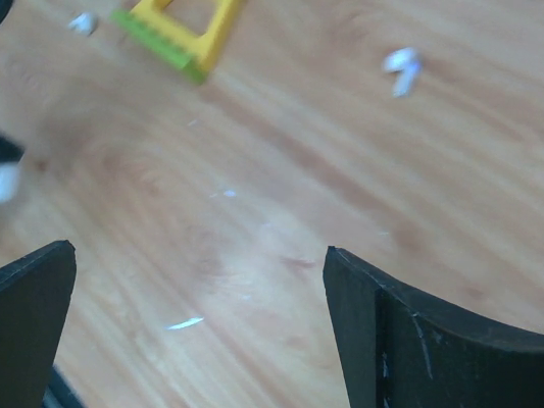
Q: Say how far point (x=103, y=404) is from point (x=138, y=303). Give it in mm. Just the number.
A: 86
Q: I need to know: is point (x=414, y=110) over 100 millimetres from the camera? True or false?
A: True.
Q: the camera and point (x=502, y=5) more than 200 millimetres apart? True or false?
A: True.
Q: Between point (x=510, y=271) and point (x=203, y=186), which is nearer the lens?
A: point (x=510, y=271)
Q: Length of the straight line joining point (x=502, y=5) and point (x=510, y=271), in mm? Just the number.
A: 173
